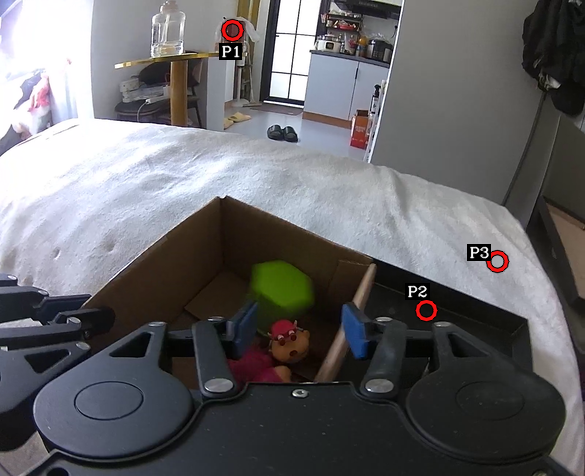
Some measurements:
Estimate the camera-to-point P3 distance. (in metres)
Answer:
roughly 0.363 m
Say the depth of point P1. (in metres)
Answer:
roughly 0.758 m
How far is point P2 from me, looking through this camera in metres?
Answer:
roughly 0.271 m
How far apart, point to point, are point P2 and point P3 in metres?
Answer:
roughly 0.213 m
